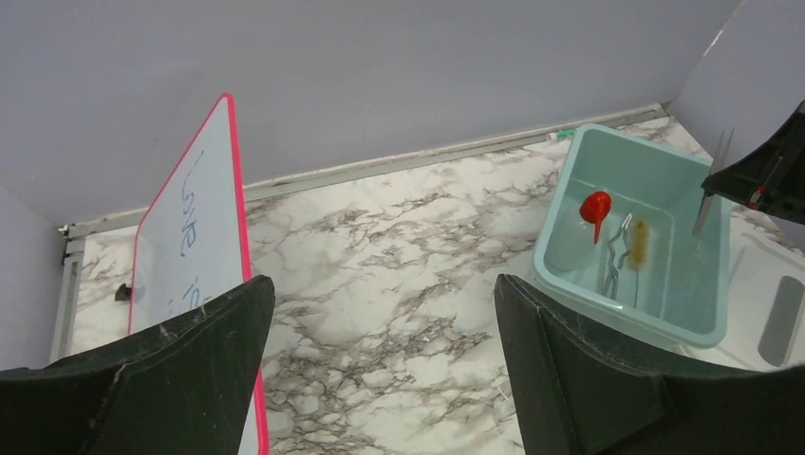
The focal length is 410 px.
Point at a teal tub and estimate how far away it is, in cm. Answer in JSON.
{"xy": [666, 308], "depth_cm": 55.6}
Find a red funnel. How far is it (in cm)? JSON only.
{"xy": [596, 206], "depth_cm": 52.0}
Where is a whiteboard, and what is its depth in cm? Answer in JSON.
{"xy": [191, 241], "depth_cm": 44.8}
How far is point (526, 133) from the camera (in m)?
0.799
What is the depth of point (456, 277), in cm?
62.1
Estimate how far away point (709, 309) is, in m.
0.458
